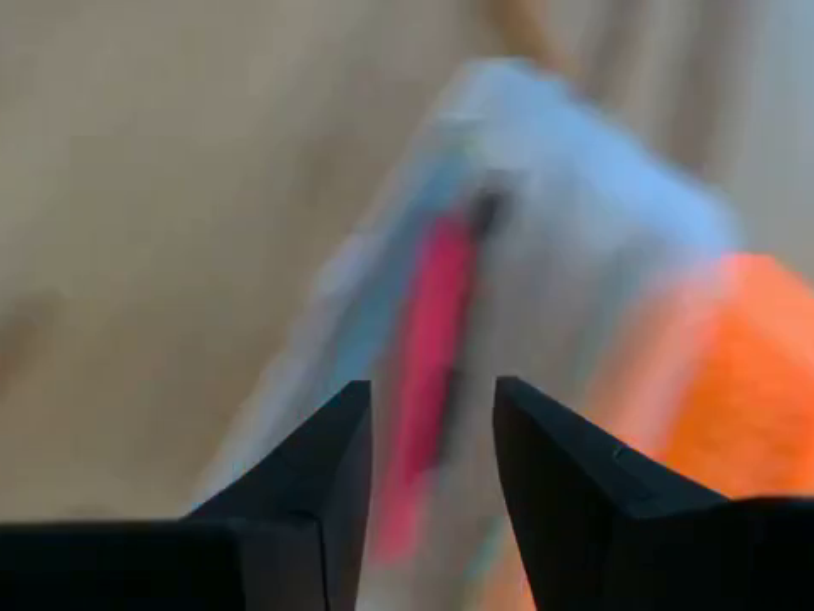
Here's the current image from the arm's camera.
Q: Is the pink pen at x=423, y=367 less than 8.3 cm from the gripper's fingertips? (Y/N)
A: N
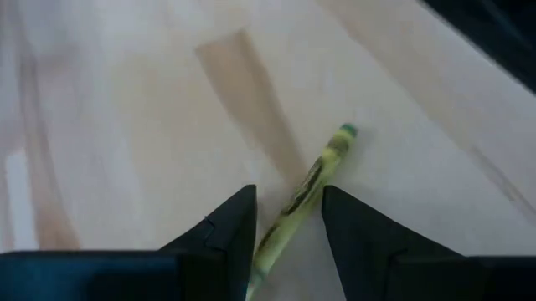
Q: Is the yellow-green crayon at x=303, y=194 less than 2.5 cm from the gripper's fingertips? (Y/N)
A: Y
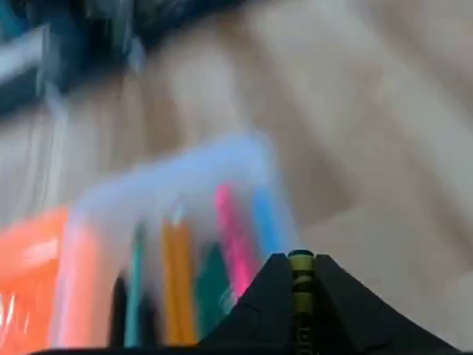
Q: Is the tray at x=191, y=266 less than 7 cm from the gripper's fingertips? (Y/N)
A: N
